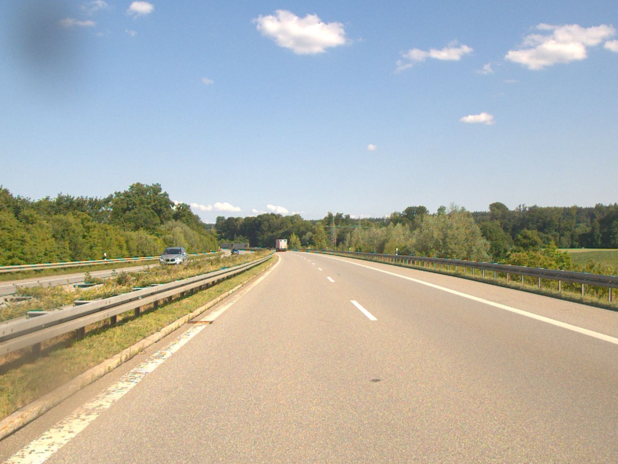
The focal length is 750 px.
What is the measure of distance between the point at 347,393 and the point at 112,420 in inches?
100

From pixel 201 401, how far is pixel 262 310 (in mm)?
11241

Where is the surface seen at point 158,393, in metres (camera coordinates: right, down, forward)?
(-1.63, 1.67, 8.11)

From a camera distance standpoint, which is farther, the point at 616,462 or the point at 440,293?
the point at 440,293

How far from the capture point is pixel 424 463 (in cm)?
536

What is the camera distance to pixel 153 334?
42.3 ft

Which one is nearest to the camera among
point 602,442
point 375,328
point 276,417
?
point 602,442

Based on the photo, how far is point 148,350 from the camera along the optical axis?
37.5 feet

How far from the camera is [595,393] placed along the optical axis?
8066 mm

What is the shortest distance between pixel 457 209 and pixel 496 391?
69.4 meters

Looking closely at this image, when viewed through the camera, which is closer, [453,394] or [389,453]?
[389,453]

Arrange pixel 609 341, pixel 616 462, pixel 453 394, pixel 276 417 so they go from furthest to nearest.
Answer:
pixel 609 341 → pixel 453 394 → pixel 276 417 → pixel 616 462

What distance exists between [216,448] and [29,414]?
6.24 ft

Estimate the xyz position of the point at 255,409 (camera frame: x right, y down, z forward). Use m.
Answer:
(-0.51, 1.63, 7.18)

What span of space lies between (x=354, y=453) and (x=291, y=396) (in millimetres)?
2186

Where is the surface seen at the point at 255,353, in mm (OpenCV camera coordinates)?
(-802, 1721, 11182)

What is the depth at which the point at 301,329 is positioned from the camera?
14.2m

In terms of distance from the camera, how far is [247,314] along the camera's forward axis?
17396 millimetres

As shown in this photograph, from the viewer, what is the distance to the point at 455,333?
44.3 ft

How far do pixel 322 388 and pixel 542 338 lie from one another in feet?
19.4

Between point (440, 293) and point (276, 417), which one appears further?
point (440, 293)

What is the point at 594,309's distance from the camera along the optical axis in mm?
17638

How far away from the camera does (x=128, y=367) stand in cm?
979
